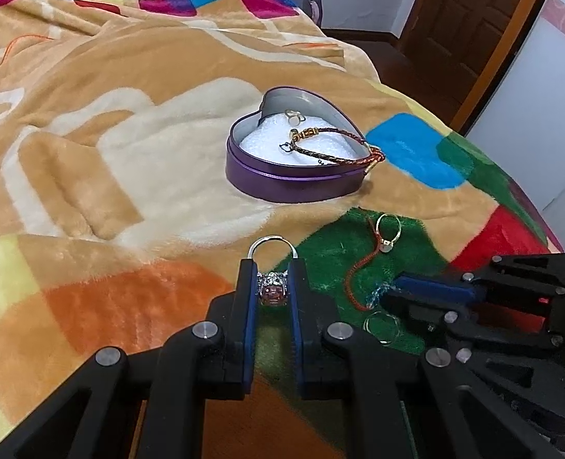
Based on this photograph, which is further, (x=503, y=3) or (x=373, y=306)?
(x=503, y=3)

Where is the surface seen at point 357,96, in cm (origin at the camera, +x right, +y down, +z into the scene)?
(8.1, -13.9, 31.0)

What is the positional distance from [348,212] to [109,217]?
0.153 m

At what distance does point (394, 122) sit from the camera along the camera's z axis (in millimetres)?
299

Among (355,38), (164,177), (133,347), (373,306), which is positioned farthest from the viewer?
(355,38)

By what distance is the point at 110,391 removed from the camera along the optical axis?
58mm

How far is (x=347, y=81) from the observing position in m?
0.331

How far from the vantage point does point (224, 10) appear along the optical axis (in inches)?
21.17

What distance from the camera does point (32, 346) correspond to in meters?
0.097

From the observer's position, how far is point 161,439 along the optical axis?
1.88 inches

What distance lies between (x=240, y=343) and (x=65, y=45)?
43.8cm

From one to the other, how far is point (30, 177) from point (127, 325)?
0.436 feet

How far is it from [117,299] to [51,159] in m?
0.128

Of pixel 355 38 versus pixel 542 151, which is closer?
pixel 542 151

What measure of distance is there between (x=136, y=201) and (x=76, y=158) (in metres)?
0.062

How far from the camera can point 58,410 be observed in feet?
0.160

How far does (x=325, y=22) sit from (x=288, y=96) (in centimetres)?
173.6

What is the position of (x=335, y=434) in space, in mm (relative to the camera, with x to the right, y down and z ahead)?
(25, 96, 124)

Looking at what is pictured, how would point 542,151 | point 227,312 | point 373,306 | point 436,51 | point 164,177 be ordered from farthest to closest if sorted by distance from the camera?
point 436,51 → point 542,151 → point 164,177 → point 373,306 → point 227,312

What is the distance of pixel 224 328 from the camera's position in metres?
0.087

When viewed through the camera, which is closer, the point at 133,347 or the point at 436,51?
the point at 133,347

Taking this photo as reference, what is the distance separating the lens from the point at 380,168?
256 millimetres

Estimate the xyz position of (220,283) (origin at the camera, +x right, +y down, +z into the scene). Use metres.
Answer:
(-0.034, 0.030, 0.171)
